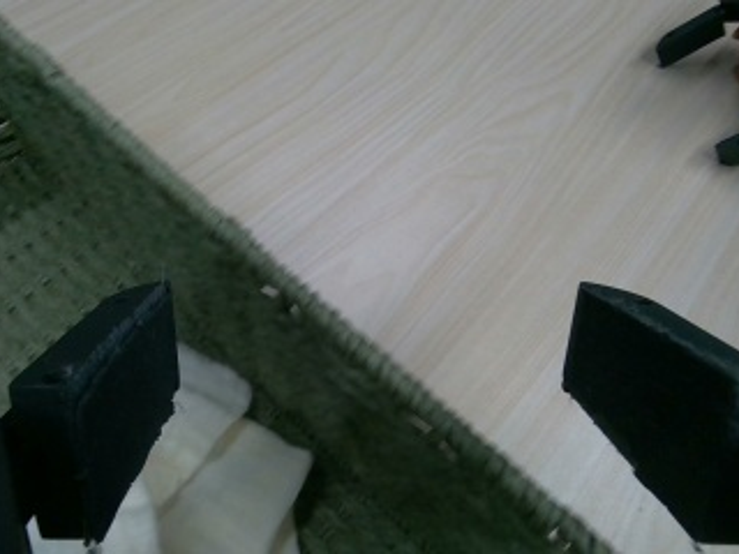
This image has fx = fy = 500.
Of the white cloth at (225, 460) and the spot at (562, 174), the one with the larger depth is the spot at (562, 174).
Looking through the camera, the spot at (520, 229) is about 29.6 centimetres away.
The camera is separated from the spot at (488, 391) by 24.8 centimetres.
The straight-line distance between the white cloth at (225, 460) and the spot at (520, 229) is 20.2 centimetres.
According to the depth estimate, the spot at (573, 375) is 9.7 centimetres from the camera.
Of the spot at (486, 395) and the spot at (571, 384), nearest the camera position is the spot at (571, 384).
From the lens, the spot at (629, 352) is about 8.3 centimetres away.
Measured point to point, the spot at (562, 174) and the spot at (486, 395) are 15.4 centimetres apart.
